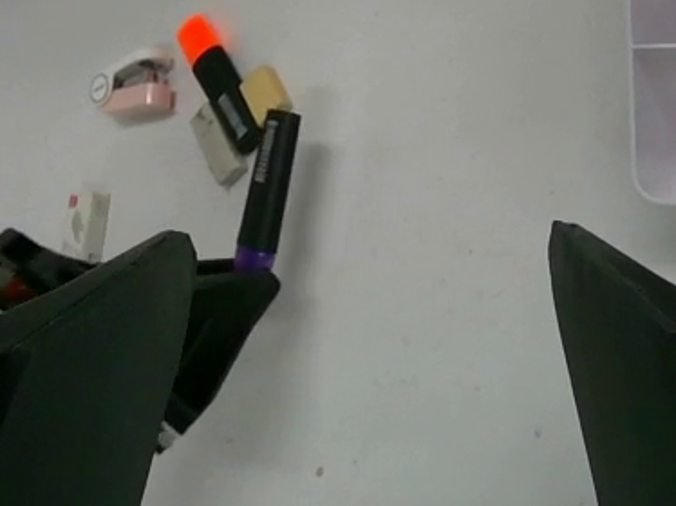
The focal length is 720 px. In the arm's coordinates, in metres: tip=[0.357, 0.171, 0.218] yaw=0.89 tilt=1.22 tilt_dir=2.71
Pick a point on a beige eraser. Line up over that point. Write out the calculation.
Beige eraser: at (266, 94)
Spot straight below the gripper: (642, 290)
Offset right in the image: about -0.204 m
Offset up in the image: about 0.125 m
Image right, in the arm's axes = (cos(yaw), sin(yaw)) = (cos(0.89), sin(0.89)) = (0.629, 0.777)
Image up, in the arm's axes = (-sin(yaw), cos(yaw)) = (-0.777, 0.629)
Move = offset right * image right + offset up * image up = -0.204 * (0.629, 0.777) + 0.125 * (-0.777, 0.629) = (-0.225, -0.080) m
Target = tip + move = (0.357, 0.171) + (-0.225, -0.080) = (0.132, 0.091) m
Distance to move = sqrt((-0.225)^2 + (-0.080)^2) = 0.239 m
Lined up already (within 0.02 m)? 0.239 >= 0.02, so no
